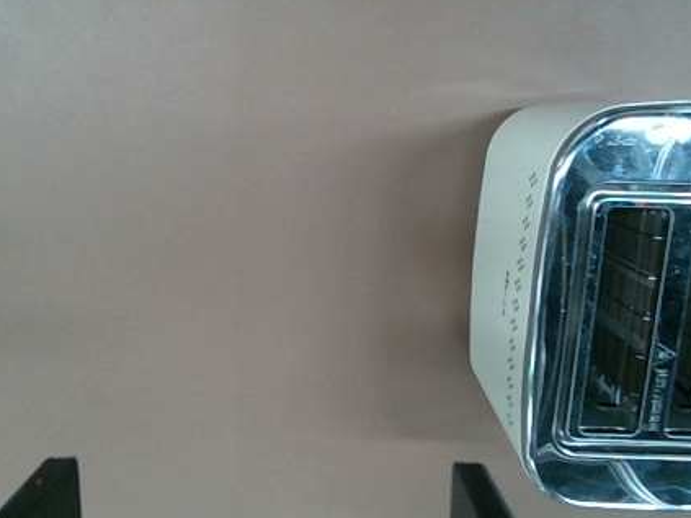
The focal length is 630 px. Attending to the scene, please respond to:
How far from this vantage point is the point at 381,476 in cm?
59.3

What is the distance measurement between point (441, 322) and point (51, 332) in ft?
1.135

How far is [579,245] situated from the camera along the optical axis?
36.1 cm

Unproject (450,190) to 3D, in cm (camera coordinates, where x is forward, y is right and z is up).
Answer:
(53.1, 8.7, 5.7)

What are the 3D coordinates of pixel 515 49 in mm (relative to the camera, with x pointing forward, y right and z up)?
(506, 135, 167)

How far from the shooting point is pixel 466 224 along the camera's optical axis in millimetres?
539

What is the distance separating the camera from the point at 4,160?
0.514 meters

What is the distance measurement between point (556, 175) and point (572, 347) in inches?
3.96

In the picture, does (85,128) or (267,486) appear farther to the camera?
(267,486)

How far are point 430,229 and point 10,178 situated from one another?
0.358m

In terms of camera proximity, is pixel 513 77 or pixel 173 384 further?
pixel 173 384

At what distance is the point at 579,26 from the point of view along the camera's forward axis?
50.4 centimetres

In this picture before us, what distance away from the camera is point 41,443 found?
576mm

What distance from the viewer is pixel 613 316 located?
1.315 ft

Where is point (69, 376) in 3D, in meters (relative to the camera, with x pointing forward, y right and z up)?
(0.561, -0.250, -0.107)

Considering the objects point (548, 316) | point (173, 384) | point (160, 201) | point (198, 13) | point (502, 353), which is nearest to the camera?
point (548, 316)

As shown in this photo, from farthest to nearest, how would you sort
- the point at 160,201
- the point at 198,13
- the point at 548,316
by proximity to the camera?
the point at 160,201 → the point at 198,13 → the point at 548,316

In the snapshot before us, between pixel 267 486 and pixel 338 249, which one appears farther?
pixel 267 486

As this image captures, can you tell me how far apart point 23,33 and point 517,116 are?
1.298 ft

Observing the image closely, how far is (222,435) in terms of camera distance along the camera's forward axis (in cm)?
57.8

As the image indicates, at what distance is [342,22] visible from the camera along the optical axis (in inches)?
19.55

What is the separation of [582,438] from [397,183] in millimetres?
241

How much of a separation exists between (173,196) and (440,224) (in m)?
0.225
